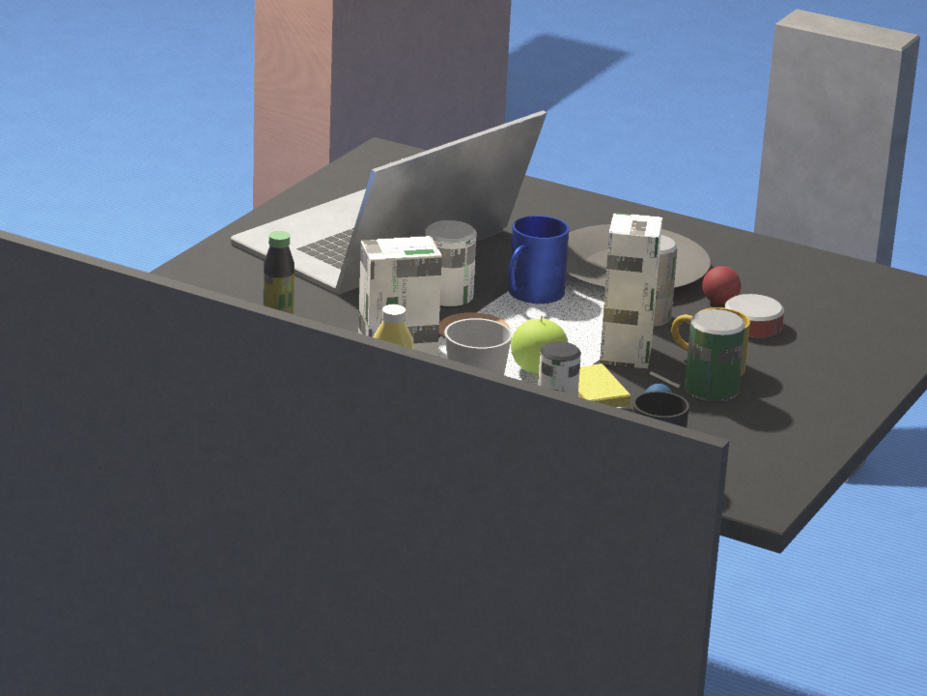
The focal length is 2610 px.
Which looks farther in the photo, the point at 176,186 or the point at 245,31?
the point at 245,31

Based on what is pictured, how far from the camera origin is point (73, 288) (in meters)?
3.31

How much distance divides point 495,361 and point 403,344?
125 mm

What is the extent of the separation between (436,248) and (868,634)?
136.5 centimetres

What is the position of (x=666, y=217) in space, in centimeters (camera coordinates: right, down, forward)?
(32.1, -20.5, 411.6)

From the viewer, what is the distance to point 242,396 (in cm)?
324.1

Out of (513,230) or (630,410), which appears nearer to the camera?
(630,410)

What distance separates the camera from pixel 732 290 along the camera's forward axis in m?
3.81

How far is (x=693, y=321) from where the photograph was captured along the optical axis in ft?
11.58

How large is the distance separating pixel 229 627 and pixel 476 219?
2.794 ft

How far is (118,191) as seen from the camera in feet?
20.09

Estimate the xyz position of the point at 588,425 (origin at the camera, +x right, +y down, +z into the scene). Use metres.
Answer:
(0.144, 0.090, 3.000)

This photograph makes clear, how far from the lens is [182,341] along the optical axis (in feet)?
10.68

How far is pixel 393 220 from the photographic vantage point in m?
3.79

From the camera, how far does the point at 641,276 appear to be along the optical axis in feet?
11.74

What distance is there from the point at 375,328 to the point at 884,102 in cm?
145.6
